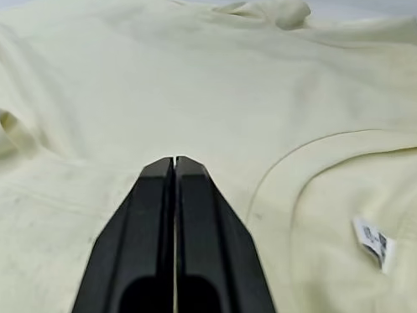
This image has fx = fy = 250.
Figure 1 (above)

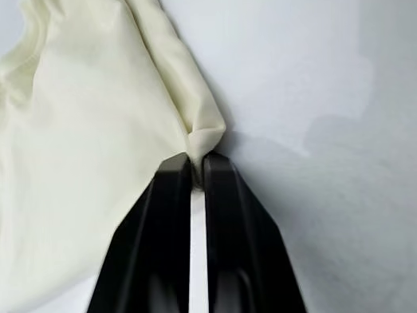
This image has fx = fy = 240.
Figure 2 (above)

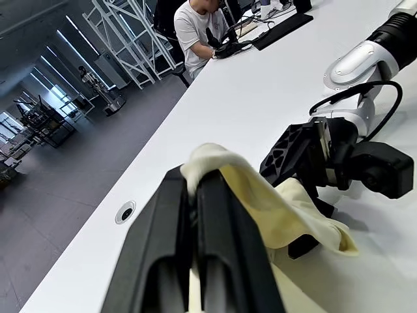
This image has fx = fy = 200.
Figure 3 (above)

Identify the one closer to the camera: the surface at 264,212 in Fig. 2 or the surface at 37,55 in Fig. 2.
the surface at 264,212 in Fig. 2

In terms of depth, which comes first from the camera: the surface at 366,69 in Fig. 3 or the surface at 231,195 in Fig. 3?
the surface at 231,195 in Fig. 3

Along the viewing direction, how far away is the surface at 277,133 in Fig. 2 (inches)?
3.4in

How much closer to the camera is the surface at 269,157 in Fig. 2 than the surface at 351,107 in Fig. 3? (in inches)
6.7in

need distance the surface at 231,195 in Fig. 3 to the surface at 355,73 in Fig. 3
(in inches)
12.0in

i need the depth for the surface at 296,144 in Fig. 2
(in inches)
3.2in

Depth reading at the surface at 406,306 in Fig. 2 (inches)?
2.7in

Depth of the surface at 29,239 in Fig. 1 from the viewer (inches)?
4.5in

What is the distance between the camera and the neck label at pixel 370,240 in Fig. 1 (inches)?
4.8in

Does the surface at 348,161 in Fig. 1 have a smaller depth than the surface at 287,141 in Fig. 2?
no

